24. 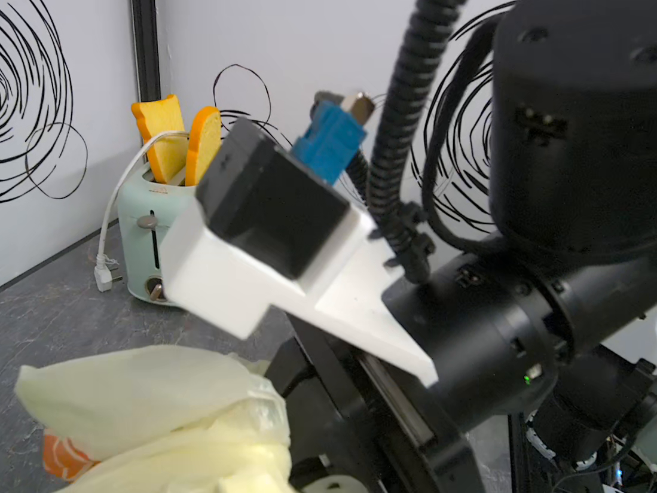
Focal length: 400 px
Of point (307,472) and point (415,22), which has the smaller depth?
Point (415,22).
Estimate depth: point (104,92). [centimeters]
Point (104,92) sits about 71.0 centimetres away.
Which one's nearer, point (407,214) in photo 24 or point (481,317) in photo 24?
Point (407,214) in photo 24 is in front.
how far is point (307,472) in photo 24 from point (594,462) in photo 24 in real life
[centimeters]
The distance is about 45.8 centimetres.
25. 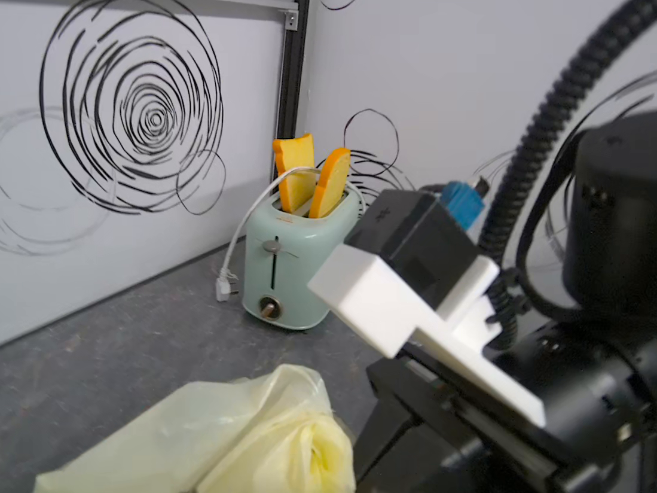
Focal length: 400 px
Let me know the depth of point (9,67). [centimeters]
Somewhere near 45.4 centimetres.
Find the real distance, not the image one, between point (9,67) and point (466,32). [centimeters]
I get 63.7 centimetres.
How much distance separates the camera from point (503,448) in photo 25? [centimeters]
I'd say 14.5 centimetres.
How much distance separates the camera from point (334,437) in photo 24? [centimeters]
13.3 centimetres.
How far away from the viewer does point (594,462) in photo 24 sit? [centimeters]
Roughly 46.7 centimetres.
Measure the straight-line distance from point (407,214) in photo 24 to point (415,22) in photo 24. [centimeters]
The distance is about 5.0 centimetres.
